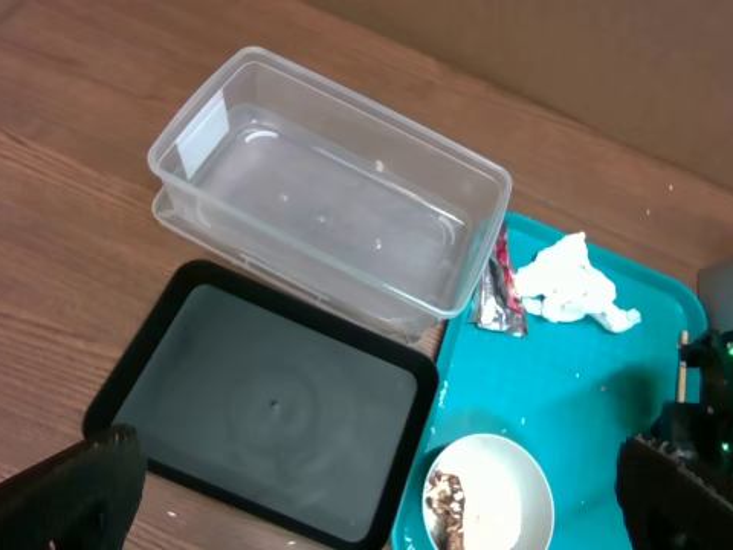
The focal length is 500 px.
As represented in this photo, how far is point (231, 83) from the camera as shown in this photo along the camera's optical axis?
1.676 feet

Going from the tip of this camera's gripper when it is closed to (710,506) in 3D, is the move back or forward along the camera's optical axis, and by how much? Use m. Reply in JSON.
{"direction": "back", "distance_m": 0.027}

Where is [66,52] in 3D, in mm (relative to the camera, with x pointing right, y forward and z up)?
(-355, 594, 263)

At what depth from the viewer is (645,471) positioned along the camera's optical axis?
85 millimetres

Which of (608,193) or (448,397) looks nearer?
(448,397)

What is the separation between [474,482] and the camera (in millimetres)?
459

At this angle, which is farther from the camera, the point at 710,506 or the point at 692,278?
the point at 692,278

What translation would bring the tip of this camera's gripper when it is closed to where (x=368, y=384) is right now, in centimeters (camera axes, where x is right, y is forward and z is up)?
(0.0, 39.8, -7.4)

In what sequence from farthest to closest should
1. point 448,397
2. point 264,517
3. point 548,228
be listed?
point 548,228 → point 448,397 → point 264,517

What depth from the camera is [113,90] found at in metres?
0.58

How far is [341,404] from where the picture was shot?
0.48 m

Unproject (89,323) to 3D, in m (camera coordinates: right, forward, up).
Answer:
(-0.260, 0.473, -0.045)

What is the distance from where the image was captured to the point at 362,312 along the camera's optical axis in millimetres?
512

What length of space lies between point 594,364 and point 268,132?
1.514 feet

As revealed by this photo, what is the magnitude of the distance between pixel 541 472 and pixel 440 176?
1.040 feet

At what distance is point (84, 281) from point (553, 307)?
491mm

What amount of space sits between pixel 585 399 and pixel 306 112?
441mm

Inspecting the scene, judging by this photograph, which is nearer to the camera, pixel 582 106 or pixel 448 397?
pixel 448 397

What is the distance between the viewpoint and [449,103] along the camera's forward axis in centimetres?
67.5

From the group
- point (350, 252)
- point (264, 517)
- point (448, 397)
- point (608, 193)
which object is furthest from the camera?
point (608, 193)

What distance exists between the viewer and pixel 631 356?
560mm

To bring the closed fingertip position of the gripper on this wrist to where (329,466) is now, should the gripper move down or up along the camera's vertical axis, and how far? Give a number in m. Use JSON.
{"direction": "down", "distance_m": 0.142}

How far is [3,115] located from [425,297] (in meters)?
0.50

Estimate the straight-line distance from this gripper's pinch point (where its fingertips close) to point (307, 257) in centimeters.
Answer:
36.6

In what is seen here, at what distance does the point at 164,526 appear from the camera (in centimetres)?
41.6

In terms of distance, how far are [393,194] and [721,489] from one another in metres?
0.54

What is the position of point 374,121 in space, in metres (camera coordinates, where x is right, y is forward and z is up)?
(0.009, 0.522, 0.161)
